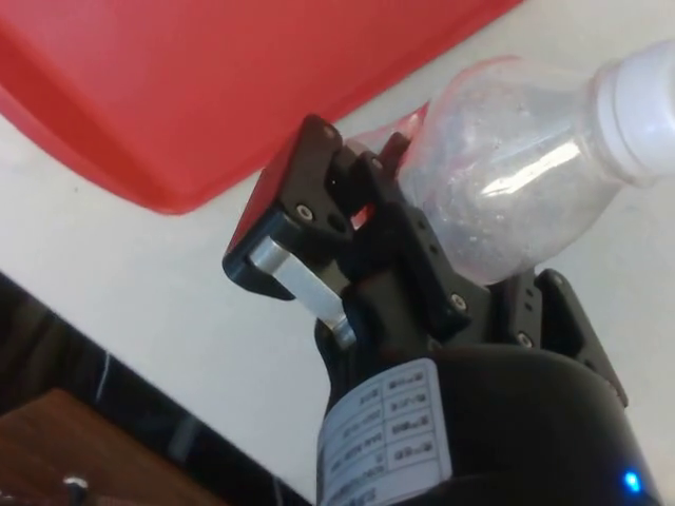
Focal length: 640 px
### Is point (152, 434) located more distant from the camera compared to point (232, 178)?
yes

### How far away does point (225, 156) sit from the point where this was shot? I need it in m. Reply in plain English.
Roughly 0.495 metres.

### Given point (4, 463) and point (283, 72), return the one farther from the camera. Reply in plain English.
Point (4, 463).

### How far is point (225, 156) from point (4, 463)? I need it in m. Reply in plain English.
Estimated: 0.813 metres.

